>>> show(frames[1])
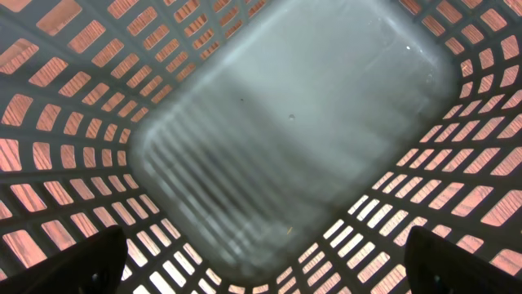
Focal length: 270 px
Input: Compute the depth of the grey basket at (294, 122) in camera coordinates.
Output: ~30.3 cm
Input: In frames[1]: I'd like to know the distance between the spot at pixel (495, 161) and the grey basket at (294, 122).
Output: ~17.9 cm
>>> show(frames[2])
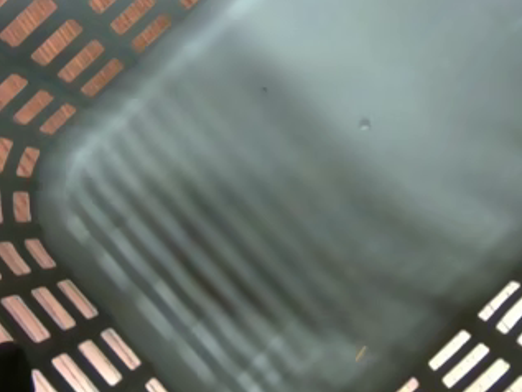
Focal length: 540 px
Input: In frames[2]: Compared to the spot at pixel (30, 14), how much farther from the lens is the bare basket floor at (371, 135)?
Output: ~5.6 cm
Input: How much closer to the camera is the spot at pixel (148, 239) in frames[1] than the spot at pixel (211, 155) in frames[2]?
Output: 6.8 cm
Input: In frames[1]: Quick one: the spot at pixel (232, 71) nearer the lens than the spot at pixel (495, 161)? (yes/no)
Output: no
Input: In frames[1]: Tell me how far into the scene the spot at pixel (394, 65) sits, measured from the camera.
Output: ~30.7 cm
